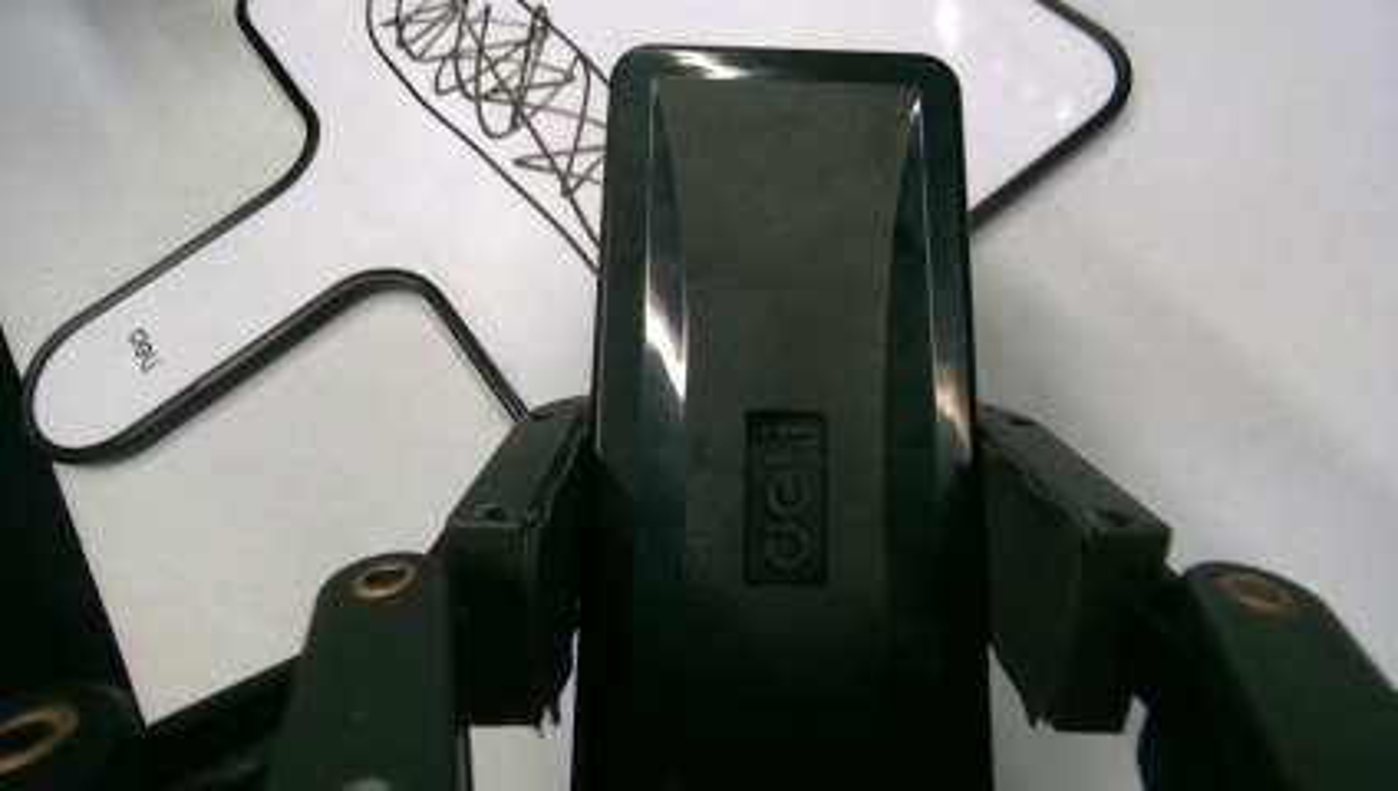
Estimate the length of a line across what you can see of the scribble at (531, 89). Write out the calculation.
Actual span: about 3.4 cm
Edge pixels: (485, 137), (573, 47)
Apparent span = sqrt((573 - 485)^2 + (137 - 47)^2) = 126 px
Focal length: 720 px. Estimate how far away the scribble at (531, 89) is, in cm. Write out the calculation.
Depth = focal length * actual span / apparent span = 720 * 3.4 / 126 = 19.4 cm
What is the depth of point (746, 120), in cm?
8.5
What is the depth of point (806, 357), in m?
0.079
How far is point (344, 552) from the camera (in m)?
0.147
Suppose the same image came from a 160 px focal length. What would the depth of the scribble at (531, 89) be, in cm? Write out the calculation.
Depth = focal length * actual span / apparent span = 160 * 3.4 / 126 = 4.3 cm
